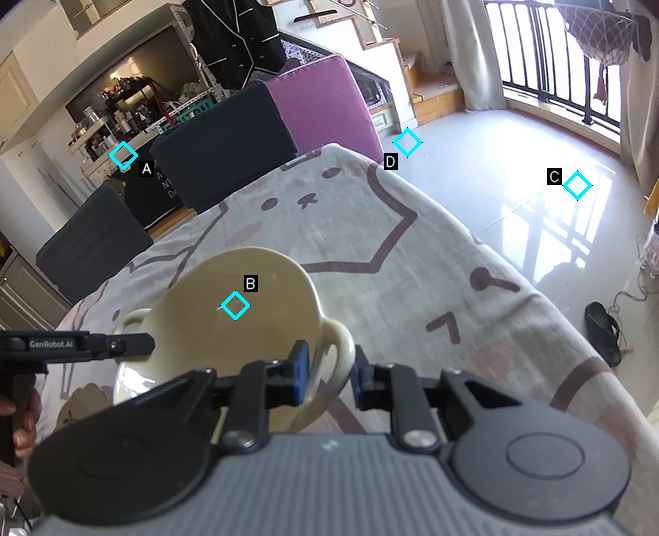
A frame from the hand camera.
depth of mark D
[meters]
Approximately 1.92 m.

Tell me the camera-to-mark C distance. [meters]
Approximately 1.18 m.

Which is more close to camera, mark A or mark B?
Mark B.

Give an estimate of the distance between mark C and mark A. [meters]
Approximately 2.68 m.

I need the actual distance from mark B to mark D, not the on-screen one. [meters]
Approximately 2.06 m.

